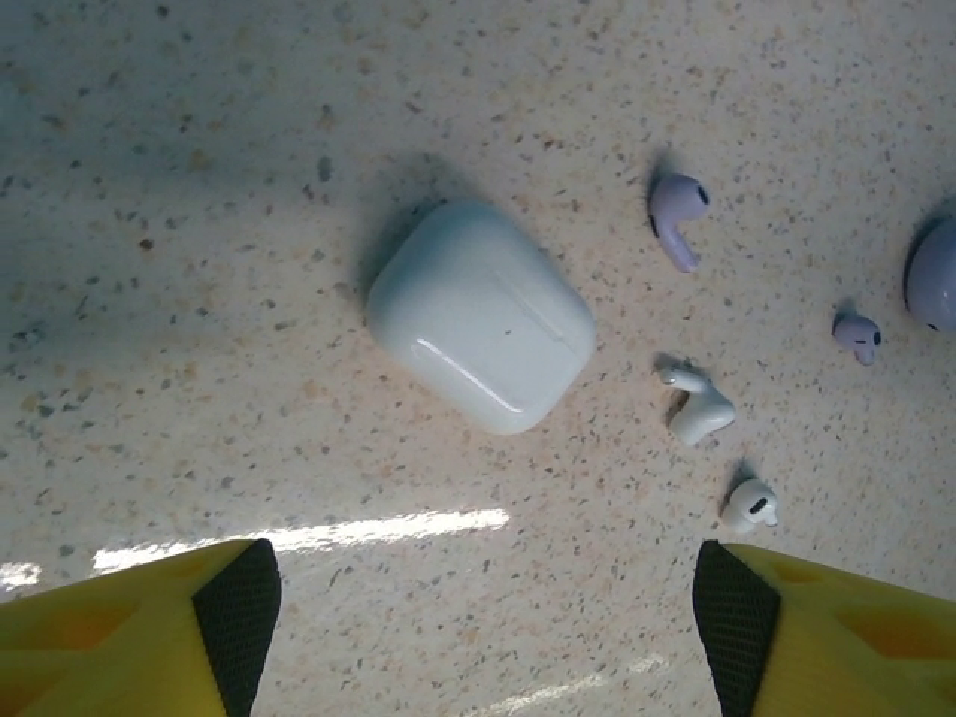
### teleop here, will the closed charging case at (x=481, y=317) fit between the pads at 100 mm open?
Yep.

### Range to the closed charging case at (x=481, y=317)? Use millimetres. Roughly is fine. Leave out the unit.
140

